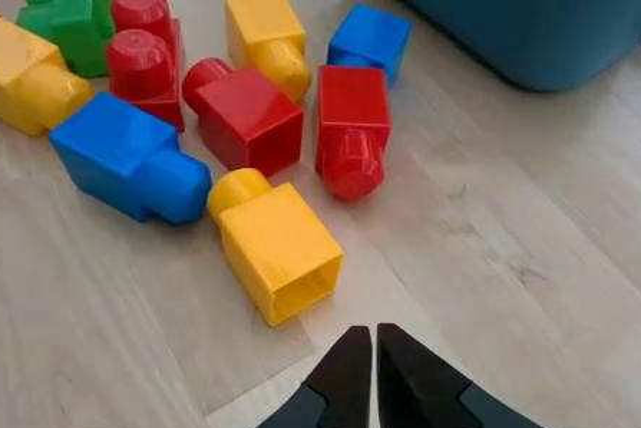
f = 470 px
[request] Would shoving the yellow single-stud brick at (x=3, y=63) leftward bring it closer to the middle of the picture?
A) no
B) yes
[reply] A
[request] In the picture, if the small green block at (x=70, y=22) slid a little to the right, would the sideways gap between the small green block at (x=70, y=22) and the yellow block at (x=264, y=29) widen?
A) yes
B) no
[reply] B
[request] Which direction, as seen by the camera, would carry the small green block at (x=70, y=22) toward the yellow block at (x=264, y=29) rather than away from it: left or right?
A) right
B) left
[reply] A
